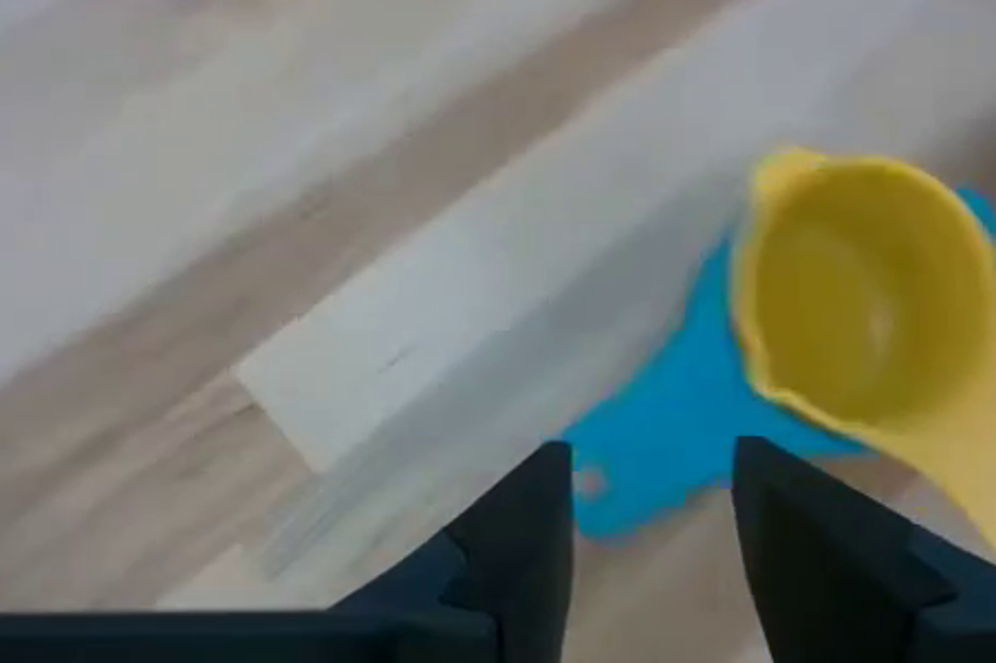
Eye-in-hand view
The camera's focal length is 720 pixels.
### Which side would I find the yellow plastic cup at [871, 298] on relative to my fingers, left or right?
Right.

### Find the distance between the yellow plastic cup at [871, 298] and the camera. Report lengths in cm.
About 24.6 cm.

